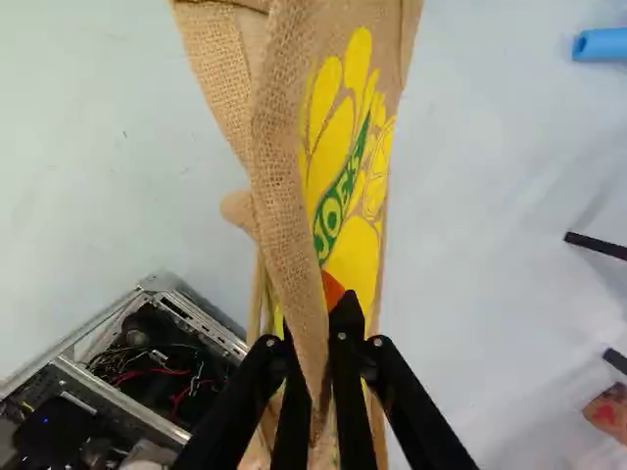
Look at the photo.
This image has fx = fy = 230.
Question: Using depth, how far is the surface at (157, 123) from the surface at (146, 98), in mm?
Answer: 55mm or so.

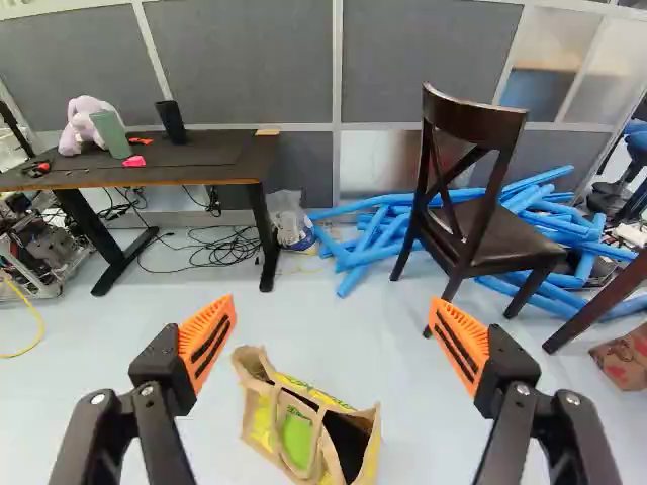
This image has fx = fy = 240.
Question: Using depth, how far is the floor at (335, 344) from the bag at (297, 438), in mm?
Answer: 408mm or so.

